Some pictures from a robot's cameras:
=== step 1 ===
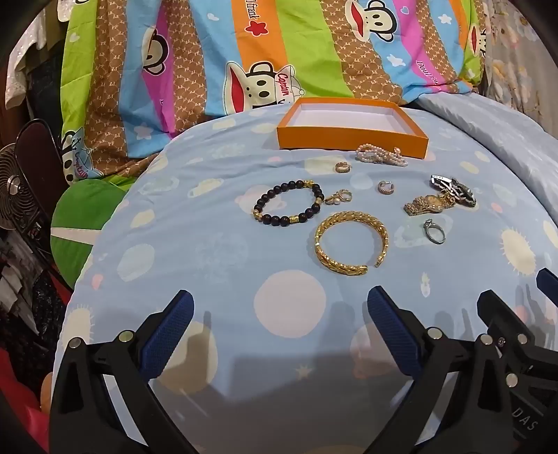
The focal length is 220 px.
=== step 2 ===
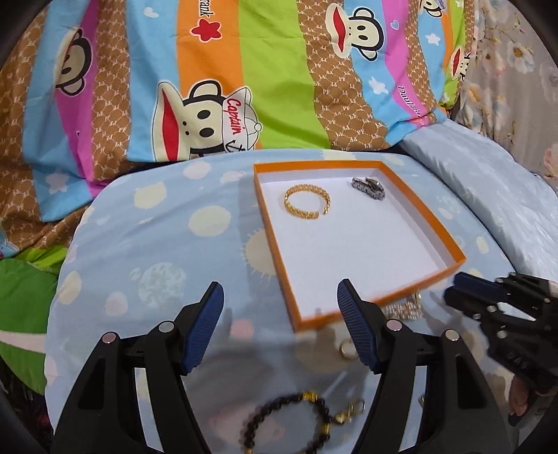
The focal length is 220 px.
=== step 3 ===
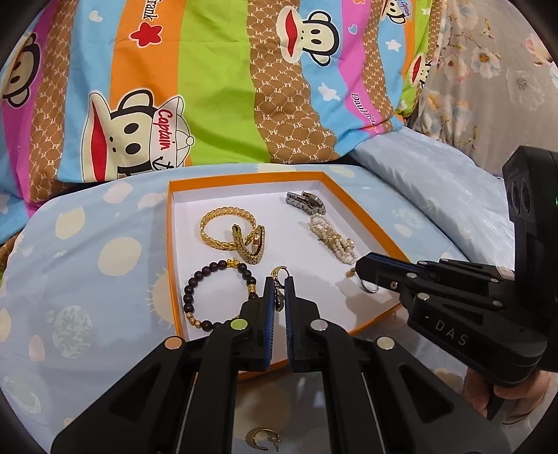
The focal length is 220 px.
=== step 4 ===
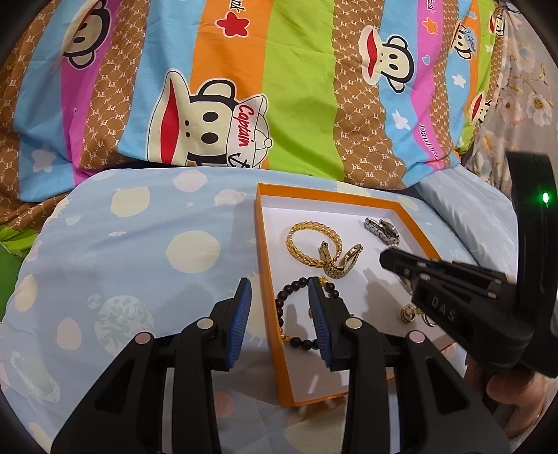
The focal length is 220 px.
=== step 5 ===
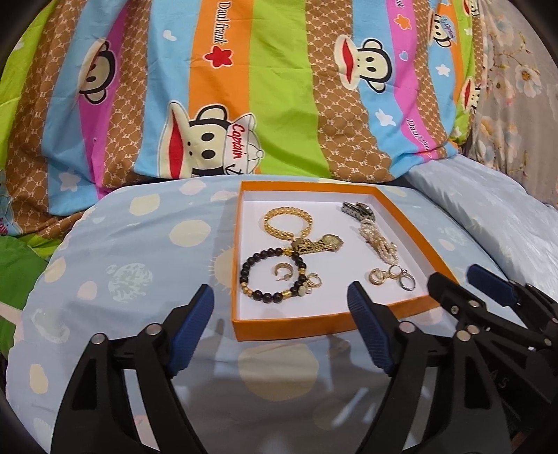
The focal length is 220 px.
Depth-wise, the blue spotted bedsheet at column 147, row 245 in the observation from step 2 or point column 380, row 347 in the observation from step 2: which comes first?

Point column 380, row 347 in the observation from step 2

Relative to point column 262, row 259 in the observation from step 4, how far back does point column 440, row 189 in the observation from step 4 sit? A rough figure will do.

About 0.19 m

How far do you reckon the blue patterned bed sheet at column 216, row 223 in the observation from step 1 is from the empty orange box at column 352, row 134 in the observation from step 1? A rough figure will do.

About 0.19 m

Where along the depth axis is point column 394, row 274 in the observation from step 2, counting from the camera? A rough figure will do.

About 0.20 m

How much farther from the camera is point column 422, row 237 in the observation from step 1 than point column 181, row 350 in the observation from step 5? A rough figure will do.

0.09 m

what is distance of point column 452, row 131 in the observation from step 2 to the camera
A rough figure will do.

About 0.54 m

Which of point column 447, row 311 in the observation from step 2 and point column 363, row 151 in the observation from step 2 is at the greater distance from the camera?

Point column 363, row 151 in the observation from step 2

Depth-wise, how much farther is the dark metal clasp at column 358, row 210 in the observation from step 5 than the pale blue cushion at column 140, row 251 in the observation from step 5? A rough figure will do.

About 0.09 m

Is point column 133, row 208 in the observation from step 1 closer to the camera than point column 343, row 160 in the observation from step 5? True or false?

True

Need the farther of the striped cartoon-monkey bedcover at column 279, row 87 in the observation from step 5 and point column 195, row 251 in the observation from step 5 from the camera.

The striped cartoon-monkey bedcover at column 279, row 87 in the observation from step 5

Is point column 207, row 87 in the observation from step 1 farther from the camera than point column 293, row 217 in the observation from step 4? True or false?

True

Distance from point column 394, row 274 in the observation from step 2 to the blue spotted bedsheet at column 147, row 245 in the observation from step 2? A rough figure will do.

About 0.27 m

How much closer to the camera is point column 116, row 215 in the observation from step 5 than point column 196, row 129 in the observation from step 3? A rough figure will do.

0.09 m

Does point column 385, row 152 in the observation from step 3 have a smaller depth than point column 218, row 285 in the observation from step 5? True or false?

False

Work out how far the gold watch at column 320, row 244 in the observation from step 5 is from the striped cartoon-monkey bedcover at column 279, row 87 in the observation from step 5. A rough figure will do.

About 0.37 m

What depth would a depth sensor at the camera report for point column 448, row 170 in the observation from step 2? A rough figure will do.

About 0.33 m

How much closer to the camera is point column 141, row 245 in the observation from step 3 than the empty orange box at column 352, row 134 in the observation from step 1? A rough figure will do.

0.06 m

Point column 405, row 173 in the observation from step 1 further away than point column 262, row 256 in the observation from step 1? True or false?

True

